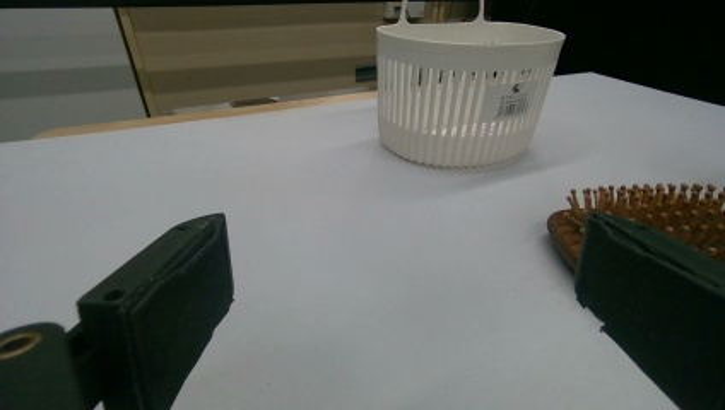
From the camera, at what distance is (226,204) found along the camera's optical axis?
262 mm

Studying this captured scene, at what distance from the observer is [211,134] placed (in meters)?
0.373

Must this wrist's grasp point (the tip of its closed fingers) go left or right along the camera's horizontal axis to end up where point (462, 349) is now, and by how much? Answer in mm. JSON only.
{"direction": "right", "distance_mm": 34}

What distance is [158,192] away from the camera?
0.274 metres

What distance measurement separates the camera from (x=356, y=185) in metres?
0.289

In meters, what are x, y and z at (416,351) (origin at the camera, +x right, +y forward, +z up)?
(0.024, 0.163, -0.065)

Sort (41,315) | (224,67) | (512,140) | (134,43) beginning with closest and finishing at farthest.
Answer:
(41,315) < (512,140) < (134,43) < (224,67)

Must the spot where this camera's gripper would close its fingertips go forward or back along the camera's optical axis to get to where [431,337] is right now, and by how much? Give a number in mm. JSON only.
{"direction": "forward", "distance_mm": 57}

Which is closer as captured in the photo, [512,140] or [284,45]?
[512,140]

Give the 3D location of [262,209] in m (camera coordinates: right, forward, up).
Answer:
(-0.069, 0.258, -0.003)

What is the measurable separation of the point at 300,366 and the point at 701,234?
20.8cm

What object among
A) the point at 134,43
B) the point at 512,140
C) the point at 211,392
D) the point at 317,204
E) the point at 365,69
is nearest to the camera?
the point at 211,392

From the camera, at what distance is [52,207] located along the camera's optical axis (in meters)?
0.253

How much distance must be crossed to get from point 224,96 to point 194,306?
4.774 feet

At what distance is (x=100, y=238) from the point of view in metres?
0.225

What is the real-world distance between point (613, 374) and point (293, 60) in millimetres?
1454

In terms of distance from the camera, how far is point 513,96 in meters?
0.283

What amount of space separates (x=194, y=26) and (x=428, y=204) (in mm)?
1265

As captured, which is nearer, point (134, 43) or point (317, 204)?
point (317, 204)

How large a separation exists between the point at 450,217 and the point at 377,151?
118 millimetres

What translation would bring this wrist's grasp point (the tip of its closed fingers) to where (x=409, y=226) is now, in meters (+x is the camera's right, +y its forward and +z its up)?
(0.021, 0.132, -0.008)

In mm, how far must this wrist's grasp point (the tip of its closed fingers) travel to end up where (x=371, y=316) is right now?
82

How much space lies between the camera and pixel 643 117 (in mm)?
446

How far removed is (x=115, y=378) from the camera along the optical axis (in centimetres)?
5.7

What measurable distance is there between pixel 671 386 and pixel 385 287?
136 mm

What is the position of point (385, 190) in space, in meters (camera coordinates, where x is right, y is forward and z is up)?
(0.018, 0.283, 0.011)

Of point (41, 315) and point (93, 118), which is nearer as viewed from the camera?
point (41, 315)
